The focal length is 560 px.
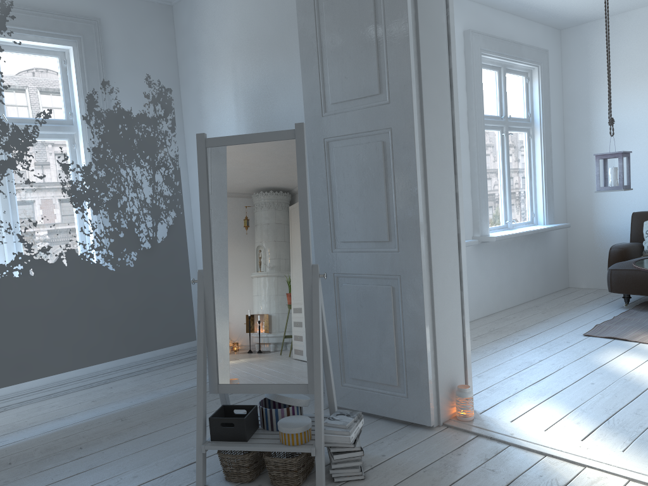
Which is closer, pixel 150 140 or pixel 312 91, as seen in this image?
pixel 312 91

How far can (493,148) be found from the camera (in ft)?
17.6

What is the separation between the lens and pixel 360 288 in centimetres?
292

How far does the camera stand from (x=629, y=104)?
5641mm

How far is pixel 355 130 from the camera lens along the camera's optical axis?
2.83 metres

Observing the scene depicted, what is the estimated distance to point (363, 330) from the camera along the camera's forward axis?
2944 mm

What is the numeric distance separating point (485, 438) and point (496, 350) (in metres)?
1.51

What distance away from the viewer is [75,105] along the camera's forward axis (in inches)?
153

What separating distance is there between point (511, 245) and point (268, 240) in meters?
3.69

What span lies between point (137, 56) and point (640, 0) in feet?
15.0

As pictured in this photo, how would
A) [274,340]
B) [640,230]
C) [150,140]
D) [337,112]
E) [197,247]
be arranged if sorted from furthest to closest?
[640,230] → [197,247] → [150,140] → [337,112] → [274,340]

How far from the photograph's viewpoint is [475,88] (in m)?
4.87

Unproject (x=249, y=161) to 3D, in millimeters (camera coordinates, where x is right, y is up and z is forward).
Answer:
(-320, 397, 2414)

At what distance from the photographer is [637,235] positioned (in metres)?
5.47

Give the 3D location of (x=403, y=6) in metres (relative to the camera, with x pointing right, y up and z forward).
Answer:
(0.37, 1.14, 2.58)

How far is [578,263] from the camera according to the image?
244 inches

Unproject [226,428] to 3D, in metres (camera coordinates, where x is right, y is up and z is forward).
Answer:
(-0.41, -0.74, 2.37)

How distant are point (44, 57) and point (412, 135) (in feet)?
8.85

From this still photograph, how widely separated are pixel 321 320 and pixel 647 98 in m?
4.82

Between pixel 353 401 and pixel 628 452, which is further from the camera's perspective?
pixel 353 401

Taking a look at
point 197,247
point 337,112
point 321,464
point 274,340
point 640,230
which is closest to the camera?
point 321,464

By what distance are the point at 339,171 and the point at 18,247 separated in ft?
7.42
